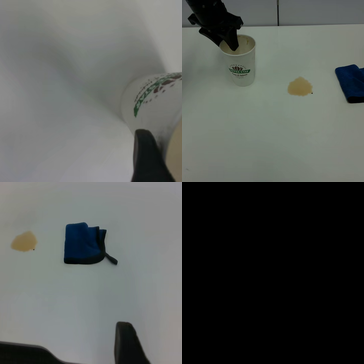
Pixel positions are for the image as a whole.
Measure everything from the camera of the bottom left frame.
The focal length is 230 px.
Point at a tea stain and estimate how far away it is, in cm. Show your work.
Position in the image: (24, 241)
Endpoints: (12, 248), (36, 237)
Size in the image = sqrt((36 - 12)^2 + (248 - 237)^2) = 26 px
Real size ≈ 6.9 cm
Distance from the camera = focal length * real size / size in the image = 230 * 6.9 / 26 = 61.0 cm
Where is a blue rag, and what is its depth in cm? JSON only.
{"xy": [83, 243], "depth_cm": 59.0}
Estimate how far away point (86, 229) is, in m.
0.61
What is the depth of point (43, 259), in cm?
58.2
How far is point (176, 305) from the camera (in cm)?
50.6
